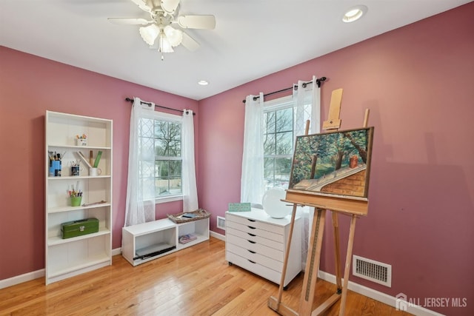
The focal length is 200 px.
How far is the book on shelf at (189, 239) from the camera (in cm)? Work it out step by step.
Opposite edges: (178, 241), (197, 236)
Actual size: about 30.5 cm
Apparent size = sqrt((197 - 178)^2 + (241 - 236)^2) = 20 px
Distance = focal length * actual size / apparent size = 200 * 30.5 / 20 = 305.0 cm
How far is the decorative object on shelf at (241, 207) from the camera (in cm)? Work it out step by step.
Opposite edges: (228, 207), (251, 207)
Actual size: about 30.1 cm
Apparent size = 251 - 228 = 23 px
Distance = focal length * actual size / apparent size = 200 * 30.1 / 23 = 261.7 cm
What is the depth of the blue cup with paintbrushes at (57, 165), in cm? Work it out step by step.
Opposite edges: (55, 151), (55, 176)
Actual size: about 28.1 cm
Apparent size = 176 - 151 = 25 px
Distance = focal length * actual size / apparent size = 200 * 28.1 / 25 = 224.8 cm
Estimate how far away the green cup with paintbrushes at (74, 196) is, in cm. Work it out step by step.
Opposite edges: (76, 183), (80, 206)
Actual size: about 26.9 cm
Apparent size = sqrt((80 - 76)^2 + (206 - 183)^2) = 23 px
Distance = focal length * actual size / apparent size = 200 * 26.9 / 23 = 233.9 cm
